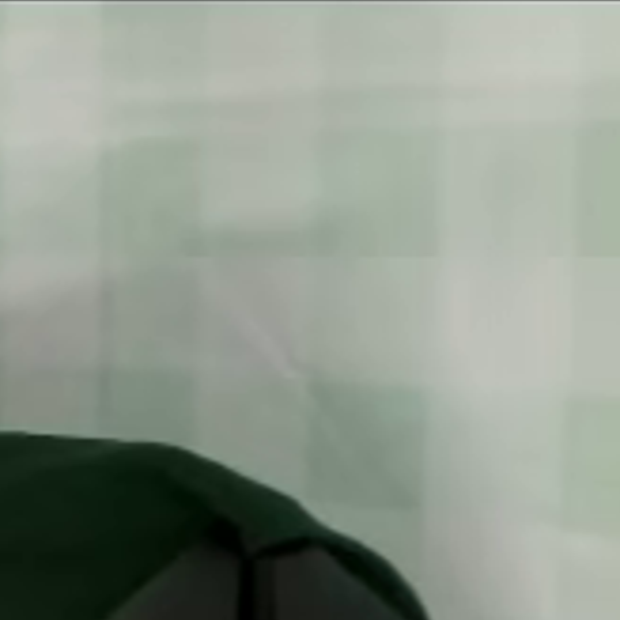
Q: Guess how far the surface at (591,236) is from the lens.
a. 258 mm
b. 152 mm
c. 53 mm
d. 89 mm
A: a. 258 mm
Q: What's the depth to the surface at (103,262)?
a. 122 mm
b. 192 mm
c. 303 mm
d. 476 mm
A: c. 303 mm
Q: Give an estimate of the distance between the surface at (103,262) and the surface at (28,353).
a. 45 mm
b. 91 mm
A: a. 45 mm
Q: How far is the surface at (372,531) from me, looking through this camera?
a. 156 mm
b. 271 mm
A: b. 271 mm
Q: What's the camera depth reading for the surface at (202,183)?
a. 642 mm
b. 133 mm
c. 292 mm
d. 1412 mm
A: c. 292 mm
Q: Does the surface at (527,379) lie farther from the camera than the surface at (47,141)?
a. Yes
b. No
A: b. No
